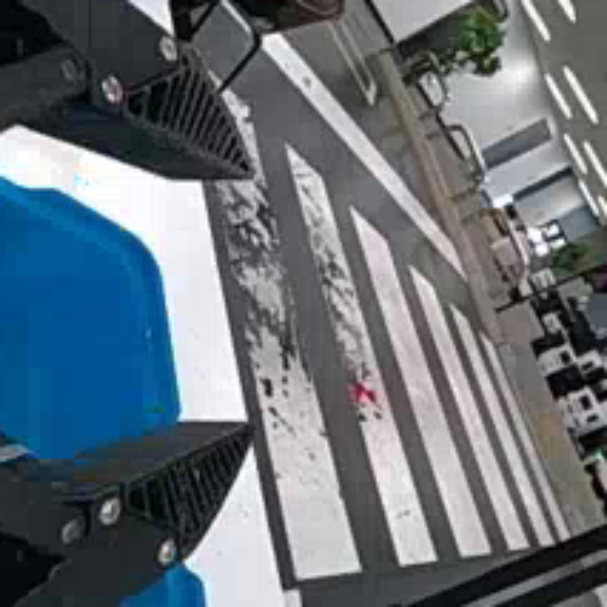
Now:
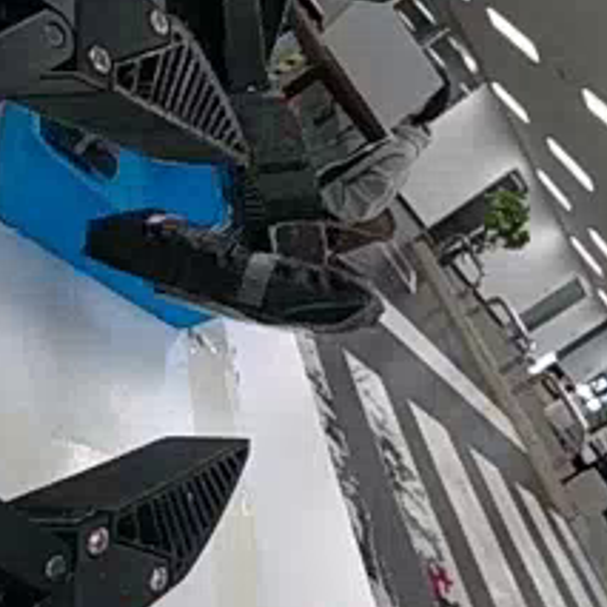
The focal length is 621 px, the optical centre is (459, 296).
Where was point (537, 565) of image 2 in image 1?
[458, 378]
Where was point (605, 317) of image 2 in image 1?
[567, 164]
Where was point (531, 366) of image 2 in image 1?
[484, 200]
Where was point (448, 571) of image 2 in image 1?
[369, 365]
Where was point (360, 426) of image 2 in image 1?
[294, 218]
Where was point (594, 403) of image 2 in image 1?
[542, 247]
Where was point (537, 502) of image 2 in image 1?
[468, 325]
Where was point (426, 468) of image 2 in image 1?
[359, 272]
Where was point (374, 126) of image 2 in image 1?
out of view
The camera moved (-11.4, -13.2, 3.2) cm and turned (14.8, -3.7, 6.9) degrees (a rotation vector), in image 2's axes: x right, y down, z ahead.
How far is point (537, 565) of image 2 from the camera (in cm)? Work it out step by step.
In image 1: (458, 378)
Lens distortion: small
Corrected for the turn = (458, 378) rotated by (-14.8, 3.7, -6.9) degrees = (520, 548)
Parallax in x = 520 - 537 = -17 px
Pixels from centre = 520 - 459 = 61 px
Depth = (focal length × move right - pixels from centre × move ahead) / parallax = (621 × (-11.4) - 61 × 3.2) / (-17) = (-7079.4 - 195.2) / (-17) = -7274.6 / (-17) = 427.9 cm
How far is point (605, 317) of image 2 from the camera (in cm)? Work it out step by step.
In image 1: (567, 164)
Lens distortion: small
Corrected for the turn = (567, 164) rotated by (-14.8, 3.7, -6.9) degrees = (599, 311)
Parallax in x = 599 - 605 = -6 px, too small to triangulate
Estimated depth ≈ 713.8 cm
